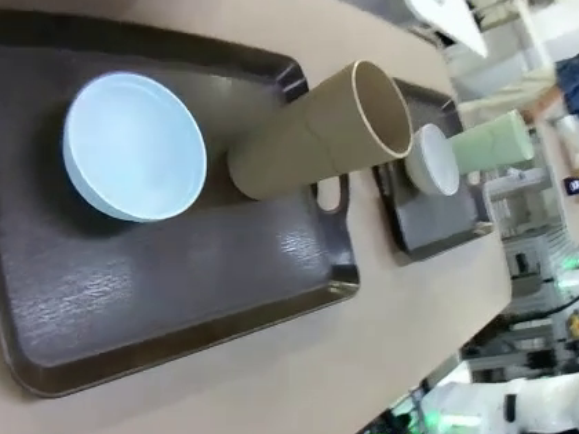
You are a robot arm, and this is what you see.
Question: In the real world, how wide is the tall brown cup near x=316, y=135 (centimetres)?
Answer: approximately 7.2 cm

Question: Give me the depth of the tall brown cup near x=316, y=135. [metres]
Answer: approximately 0.384 m

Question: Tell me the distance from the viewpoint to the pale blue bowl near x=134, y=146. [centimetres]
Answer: approximately 36.5 cm

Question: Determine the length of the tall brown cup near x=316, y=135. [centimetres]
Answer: approximately 17.4 cm

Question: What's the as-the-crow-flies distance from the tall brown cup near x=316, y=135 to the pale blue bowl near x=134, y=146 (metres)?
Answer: approximately 0.143 m

